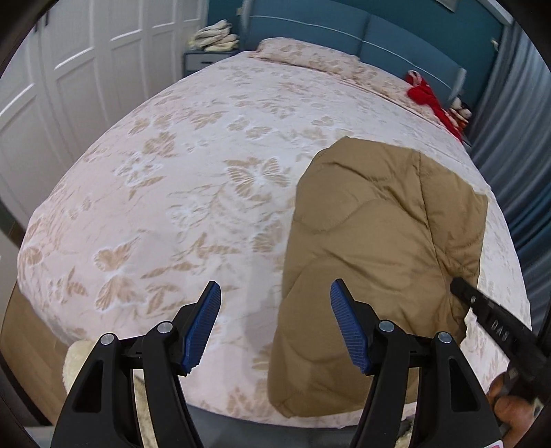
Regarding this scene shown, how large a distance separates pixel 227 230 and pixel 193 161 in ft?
0.633

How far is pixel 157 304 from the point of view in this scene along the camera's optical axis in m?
0.250

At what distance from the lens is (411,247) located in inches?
6.83

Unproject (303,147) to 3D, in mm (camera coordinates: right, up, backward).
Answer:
(69, 212, -508)

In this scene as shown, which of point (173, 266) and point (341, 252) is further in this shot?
point (173, 266)

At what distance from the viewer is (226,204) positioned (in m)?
0.370

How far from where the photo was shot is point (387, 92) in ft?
3.400

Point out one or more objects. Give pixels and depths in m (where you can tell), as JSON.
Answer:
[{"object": "fluffy cream rug", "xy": [79, 361]}, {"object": "bed", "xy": [172, 192], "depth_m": 0.361}]

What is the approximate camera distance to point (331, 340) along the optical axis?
155mm

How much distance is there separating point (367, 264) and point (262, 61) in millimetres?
1399

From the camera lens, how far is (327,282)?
0.578 feet

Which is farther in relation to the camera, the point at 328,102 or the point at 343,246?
the point at 328,102

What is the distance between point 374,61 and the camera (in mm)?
1121

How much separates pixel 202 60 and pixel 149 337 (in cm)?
196.6

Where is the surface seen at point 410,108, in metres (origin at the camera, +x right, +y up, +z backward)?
(0.892, 0.819, -1.042)

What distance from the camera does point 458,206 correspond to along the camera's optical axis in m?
0.161

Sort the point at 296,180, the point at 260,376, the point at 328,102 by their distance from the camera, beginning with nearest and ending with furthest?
1. the point at 260,376
2. the point at 296,180
3. the point at 328,102

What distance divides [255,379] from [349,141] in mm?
324
